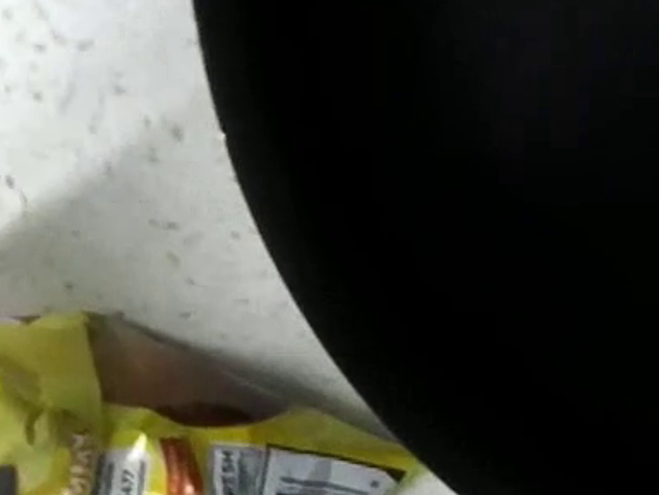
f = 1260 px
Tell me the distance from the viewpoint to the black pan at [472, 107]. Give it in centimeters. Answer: Around 25.7 centimeters.
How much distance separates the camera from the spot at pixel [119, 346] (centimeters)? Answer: The depth is 28.4 centimeters.
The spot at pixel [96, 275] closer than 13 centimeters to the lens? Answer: No.
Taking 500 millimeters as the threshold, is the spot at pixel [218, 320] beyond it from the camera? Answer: No.
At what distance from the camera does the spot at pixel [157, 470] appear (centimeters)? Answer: Estimated at 24.4 centimeters.
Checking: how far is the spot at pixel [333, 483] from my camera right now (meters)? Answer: It's about 0.273 meters away.
